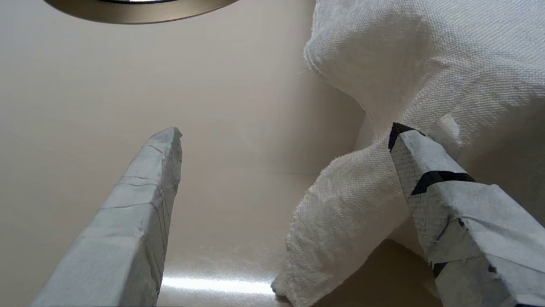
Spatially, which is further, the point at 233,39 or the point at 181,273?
the point at 233,39

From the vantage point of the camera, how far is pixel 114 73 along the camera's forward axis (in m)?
0.24

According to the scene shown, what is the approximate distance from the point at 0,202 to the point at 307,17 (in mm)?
239

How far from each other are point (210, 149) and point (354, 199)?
108 mm

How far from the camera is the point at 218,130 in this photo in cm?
21.3

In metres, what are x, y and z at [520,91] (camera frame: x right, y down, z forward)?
(0.060, -0.015, 0.087)

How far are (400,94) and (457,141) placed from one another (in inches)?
1.15

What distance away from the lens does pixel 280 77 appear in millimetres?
236

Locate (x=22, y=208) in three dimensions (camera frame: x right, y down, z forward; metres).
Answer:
(-0.136, 0.030, 0.184)

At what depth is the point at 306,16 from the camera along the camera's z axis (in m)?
0.28

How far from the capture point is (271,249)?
0.17m

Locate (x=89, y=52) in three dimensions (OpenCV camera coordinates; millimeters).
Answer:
(-134, -73, 249)

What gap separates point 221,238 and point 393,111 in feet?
0.34

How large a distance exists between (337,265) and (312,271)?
1.1 cm

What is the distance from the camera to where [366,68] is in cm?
12.8

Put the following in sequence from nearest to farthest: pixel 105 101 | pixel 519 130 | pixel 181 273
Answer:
pixel 519 130 < pixel 181 273 < pixel 105 101

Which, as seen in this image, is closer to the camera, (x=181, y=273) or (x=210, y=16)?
(x=181, y=273)

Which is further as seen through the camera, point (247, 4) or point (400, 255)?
point (247, 4)

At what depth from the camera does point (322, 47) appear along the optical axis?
13.7cm

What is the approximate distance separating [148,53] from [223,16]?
0.216 ft

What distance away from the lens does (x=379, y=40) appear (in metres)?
0.12

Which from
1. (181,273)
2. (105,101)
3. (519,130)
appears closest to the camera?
(519,130)

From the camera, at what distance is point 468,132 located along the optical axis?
0.311 ft
